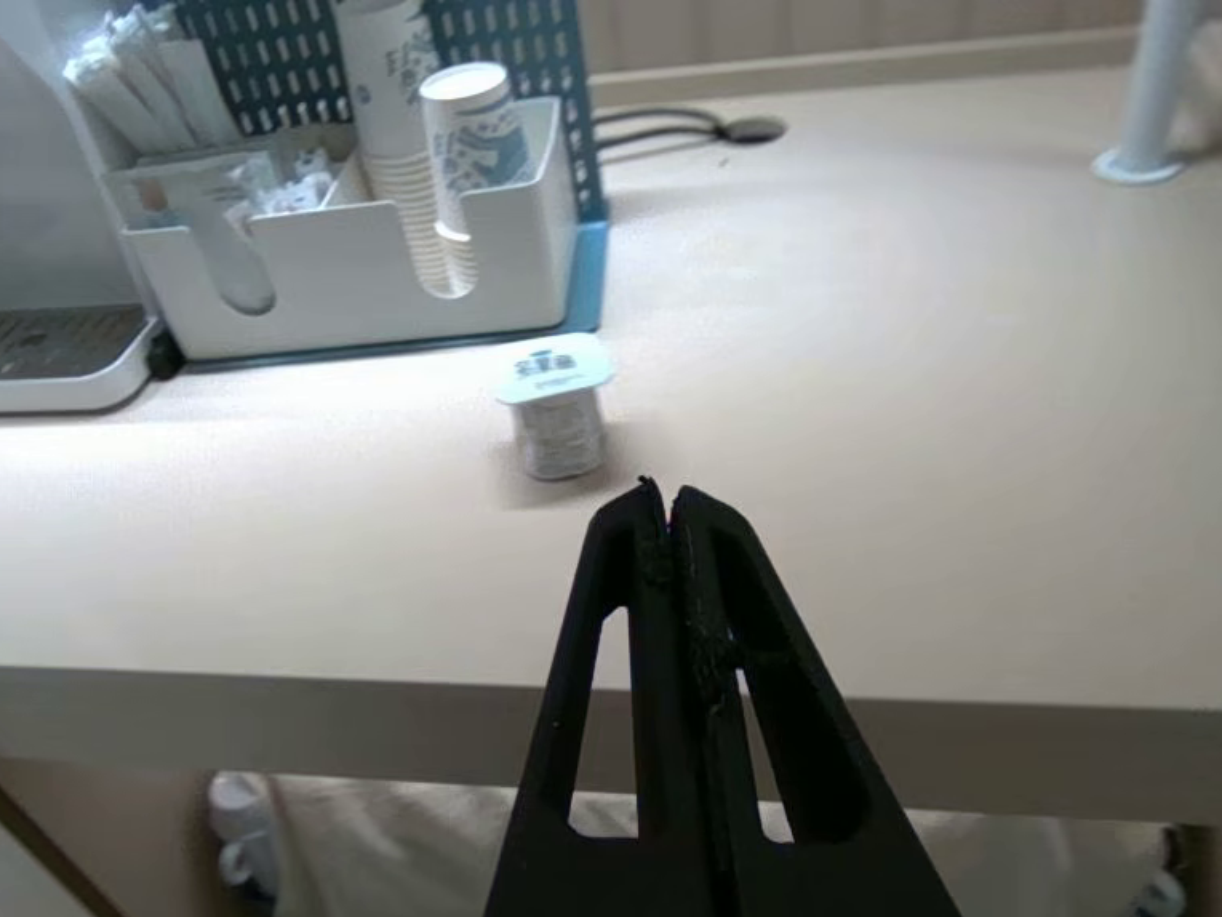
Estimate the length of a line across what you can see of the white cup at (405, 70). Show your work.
Physical size ≈ 6.0 cm
Edges: (347, 83), (439, 64)
Size in the image = sqrt((439 - 347)^2 + (83 - 64)^2) = 94 px
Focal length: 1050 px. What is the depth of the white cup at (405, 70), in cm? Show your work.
Depth = focal length * physical size / size in the image = 1050 * 6.0 / 94 = 67.0 cm
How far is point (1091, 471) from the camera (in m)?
0.533
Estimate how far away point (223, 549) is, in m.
0.594
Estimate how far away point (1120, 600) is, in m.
0.473
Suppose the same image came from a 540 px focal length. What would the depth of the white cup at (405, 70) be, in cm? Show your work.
Depth = focal length * physical size / size in the image = 540 * 6.0 / 94 = 34.5 cm
